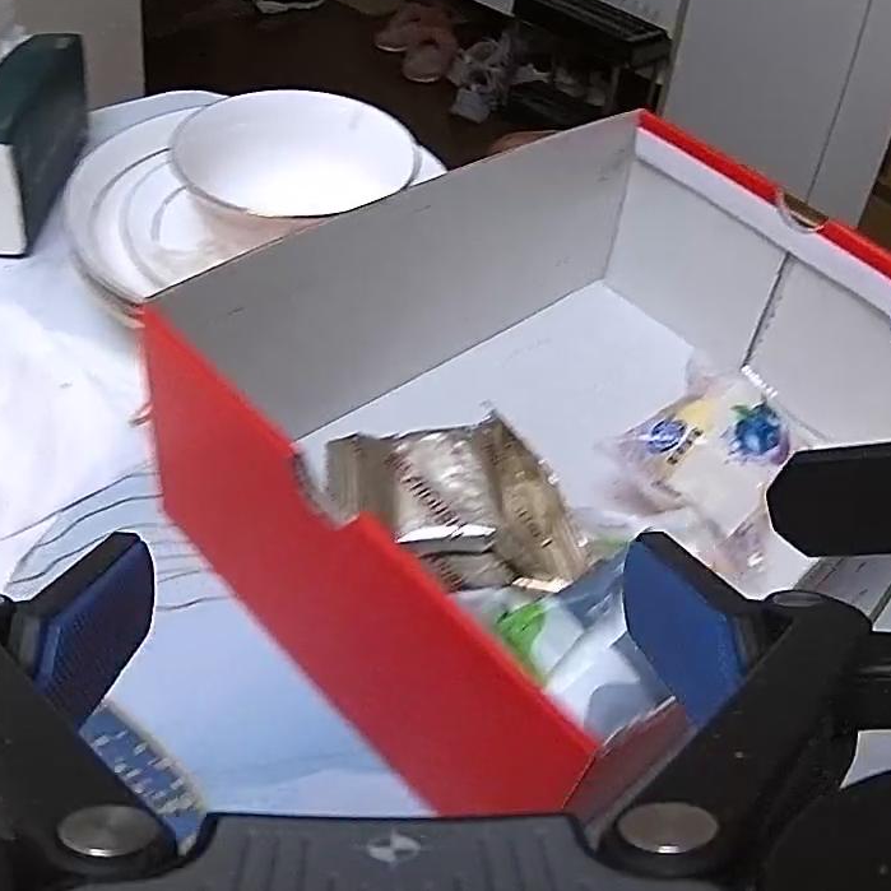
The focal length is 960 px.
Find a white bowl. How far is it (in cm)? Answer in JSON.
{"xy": [289, 152], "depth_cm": 48.0}
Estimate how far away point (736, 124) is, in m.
2.019
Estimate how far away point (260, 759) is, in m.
0.305
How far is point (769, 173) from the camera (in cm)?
200.2
